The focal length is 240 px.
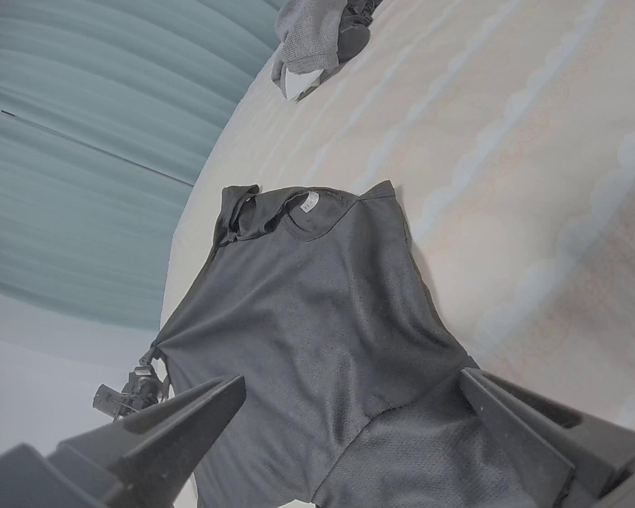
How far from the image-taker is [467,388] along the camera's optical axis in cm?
7.4

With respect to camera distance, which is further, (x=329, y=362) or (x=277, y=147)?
(x=277, y=147)

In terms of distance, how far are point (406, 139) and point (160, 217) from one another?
5.976 ft

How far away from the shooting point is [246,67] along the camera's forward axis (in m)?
1.151

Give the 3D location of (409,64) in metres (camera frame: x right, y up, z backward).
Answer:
(0.086, 0.188, -0.184)

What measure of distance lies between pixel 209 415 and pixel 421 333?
99 mm

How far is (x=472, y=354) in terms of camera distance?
9.5 centimetres

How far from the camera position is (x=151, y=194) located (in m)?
1.414

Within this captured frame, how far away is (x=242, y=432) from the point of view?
208mm

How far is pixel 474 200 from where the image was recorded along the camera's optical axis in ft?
0.374

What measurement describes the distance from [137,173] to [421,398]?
1799 mm

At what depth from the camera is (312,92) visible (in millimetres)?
334

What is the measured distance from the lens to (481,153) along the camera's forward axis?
11.5 centimetres

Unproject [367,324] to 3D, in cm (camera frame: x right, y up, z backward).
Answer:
(2.6, -3.8, -12.3)

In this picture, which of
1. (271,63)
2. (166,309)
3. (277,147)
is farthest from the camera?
(166,309)

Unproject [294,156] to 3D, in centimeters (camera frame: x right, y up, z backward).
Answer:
(-3.2, 12.8, -30.2)

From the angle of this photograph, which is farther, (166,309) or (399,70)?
(166,309)

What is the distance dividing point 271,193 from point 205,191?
0.644 m

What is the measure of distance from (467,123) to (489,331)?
0.131 meters

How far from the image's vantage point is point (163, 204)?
1486 mm

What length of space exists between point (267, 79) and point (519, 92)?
0.811 meters

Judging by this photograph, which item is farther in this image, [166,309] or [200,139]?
[200,139]

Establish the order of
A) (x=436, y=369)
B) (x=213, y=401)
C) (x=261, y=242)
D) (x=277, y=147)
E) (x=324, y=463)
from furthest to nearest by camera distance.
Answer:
(x=277, y=147) → (x=261, y=242) → (x=324, y=463) → (x=436, y=369) → (x=213, y=401)
